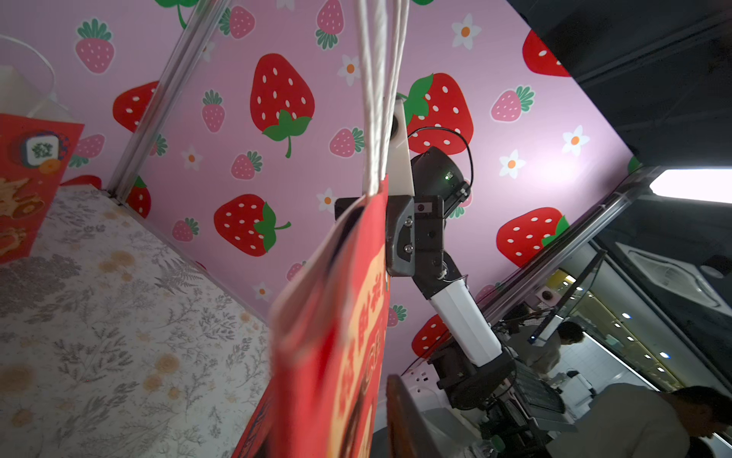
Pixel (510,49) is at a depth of 20.9 in.
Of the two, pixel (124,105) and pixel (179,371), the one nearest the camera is pixel (179,371).
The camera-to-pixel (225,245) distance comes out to 29.3 in.
